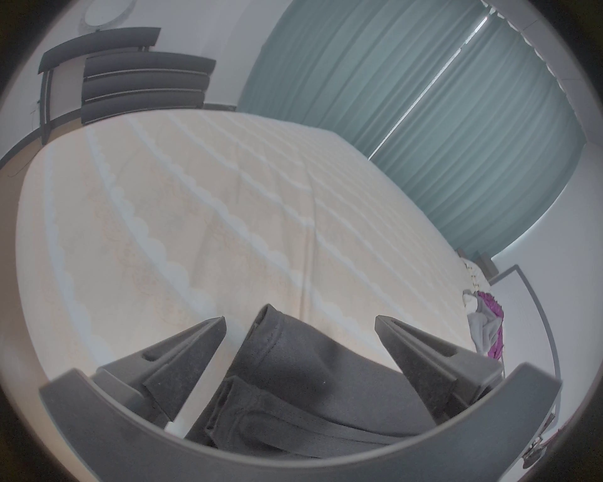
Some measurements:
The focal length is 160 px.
Which is nearer to us in this shot, the spot at pixel (324, 256) or the spot at pixel (203, 263)?
Answer:
The spot at pixel (203, 263).
dist the spot at pixel (173, 230) to the spot at pixel (440, 191)?
Answer:
About 176.1 centimetres.
If you measured from the camera, would the spot at pixel (299, 211) or the spot at pixel (256, 111) be closer?
Answer:
The spot at pixel (299, 211).
I'd like the distance from the camera to the spot at pixel (173, 230).
Answer:
About 12.0 centimetres.
Estimate the camera's range to the spot at pixel (440, 191).
Answer:
About 114.4 centimetres.
How far does the spot at pixel (391, 259) lie from the point of view of this shot?
Answer:
About 28.8 centimetres.
How far would I have to move to get from the spot at pixel (299, 211) to the spot at pixel (324, 256) in a straight line?
Answer:
About 7.4 centimetres.
